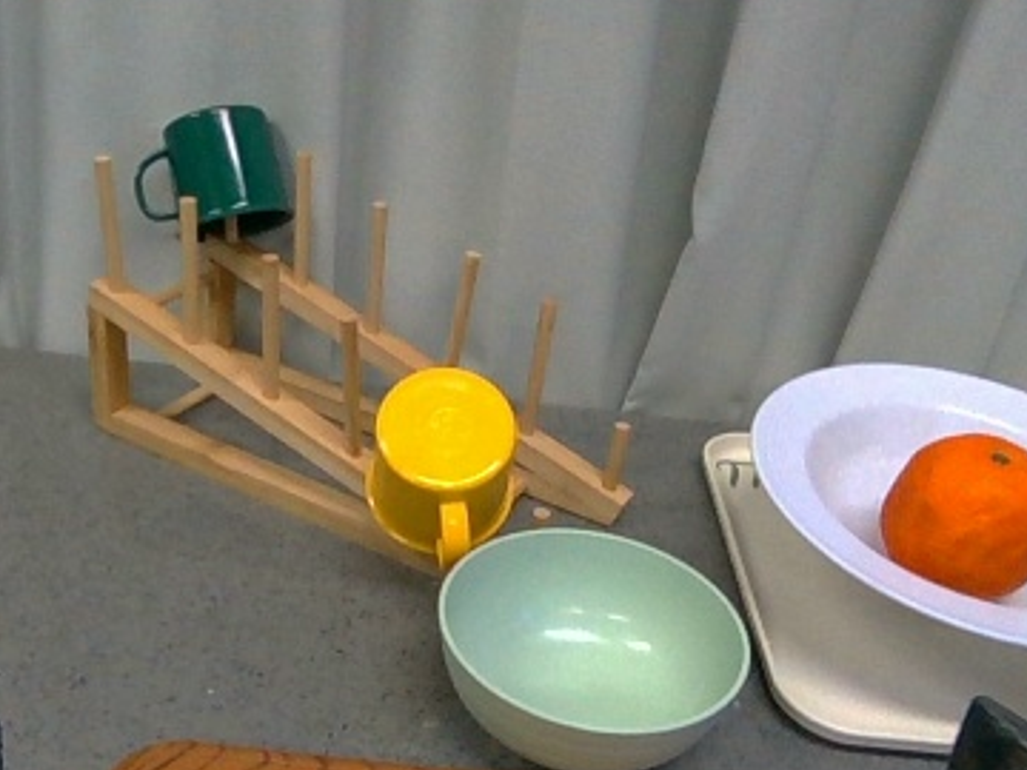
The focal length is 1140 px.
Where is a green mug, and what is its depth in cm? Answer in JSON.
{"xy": [221, 155], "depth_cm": 70.2}
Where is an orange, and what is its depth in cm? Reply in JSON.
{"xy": [974, 511], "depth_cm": 53.4}
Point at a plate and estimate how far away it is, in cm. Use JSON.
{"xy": [840, 432], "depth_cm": 60.6}
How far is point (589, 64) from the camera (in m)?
0.663
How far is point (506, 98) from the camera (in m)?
0.693
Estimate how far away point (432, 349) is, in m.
0.784
